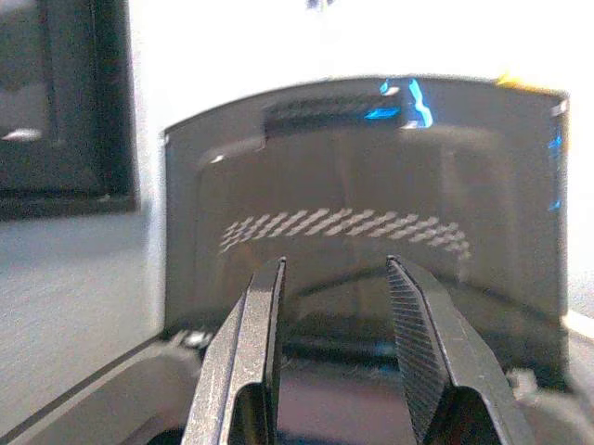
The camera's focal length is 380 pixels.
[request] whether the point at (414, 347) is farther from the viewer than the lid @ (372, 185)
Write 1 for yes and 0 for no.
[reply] 0
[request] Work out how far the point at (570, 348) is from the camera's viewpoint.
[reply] Roughly 35.4 centimetres from the viewpoint.
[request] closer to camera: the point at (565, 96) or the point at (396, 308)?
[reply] The nearer one is the point at (396, 308).
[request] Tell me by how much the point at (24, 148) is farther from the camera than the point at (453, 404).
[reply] Around 39.5 centimetres, I think.
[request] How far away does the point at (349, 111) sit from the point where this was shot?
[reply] About 37.5 centimetres from the camera.
